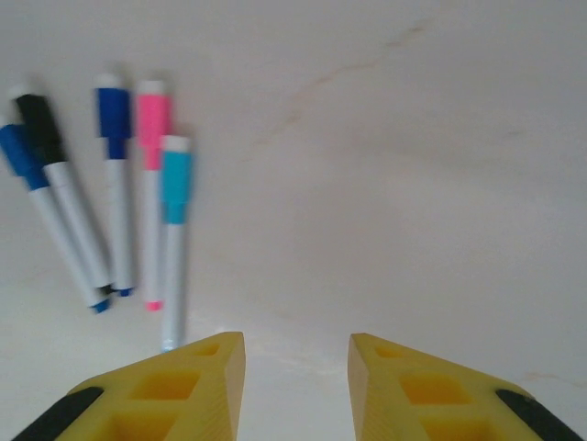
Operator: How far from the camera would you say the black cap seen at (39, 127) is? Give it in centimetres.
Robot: About 17.7cm
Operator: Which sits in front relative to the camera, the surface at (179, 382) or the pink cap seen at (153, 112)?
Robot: The surface at (179, 382)
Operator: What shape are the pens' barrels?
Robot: They are long, straight and slender, like thin cylinders.
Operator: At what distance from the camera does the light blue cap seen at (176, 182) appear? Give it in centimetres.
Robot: About 17.1cm
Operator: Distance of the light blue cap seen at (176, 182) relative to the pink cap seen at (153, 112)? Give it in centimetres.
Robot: About 3.4cm
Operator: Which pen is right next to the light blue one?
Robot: The pink-capped pen
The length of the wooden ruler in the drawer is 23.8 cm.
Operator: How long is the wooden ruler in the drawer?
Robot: The wooden ruler in the drawer is 23.8 cm long.
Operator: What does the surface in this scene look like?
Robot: It is a smooth, pale surface with faint brownish veins, a bit like marble.
